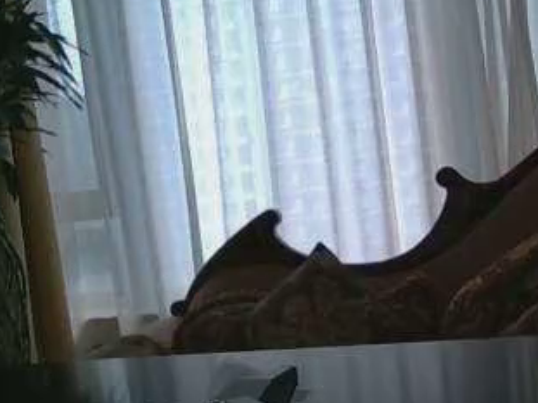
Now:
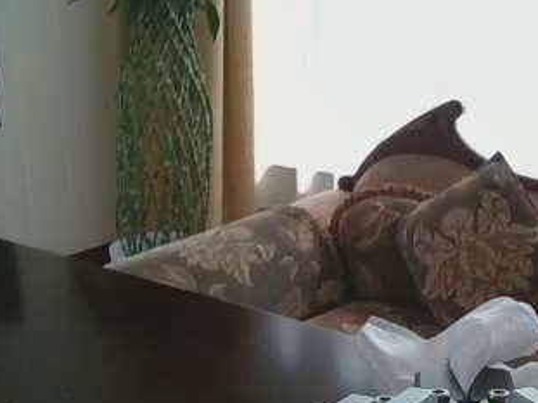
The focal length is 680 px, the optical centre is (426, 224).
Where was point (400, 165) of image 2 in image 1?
[229, 276]
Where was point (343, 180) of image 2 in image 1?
[175, 306]
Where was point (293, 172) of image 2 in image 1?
[113, 320]
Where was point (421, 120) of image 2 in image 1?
[241, 233]
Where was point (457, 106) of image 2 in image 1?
[273, 214]
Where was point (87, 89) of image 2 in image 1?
out of view
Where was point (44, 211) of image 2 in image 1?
out of view
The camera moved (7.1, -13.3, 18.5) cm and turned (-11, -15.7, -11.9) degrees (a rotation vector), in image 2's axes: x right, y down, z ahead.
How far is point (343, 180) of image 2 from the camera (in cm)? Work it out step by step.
In image 1: (175, 306)
Lens distortion: small
Without the rotation = (175, 306) rotated by (11, 15.7, 11.9) degrees = (373, 142)
Parallax in y = 142 - 180 = -38 px
Pixels from centre = 142 - 224 = -82 px
Depth = (focal length * move down - pixels from centre * move ahead) / parallax = (680 * (-13.3) - (-82) * 18.5) / (-38) = (-9044 - (-1517)) / (-38) = -7527 / (-38) = 198.1 cm
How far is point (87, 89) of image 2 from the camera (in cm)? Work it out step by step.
In image 1: out of view, so can't triangulate
Estimated depth: about 275.2 cm
